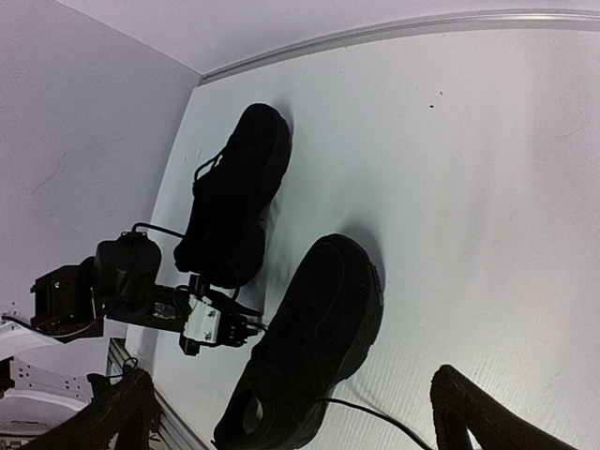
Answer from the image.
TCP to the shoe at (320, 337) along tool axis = 0.159 meters.
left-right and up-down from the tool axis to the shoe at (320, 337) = Right 0.024 meters, down 0.143 meters.
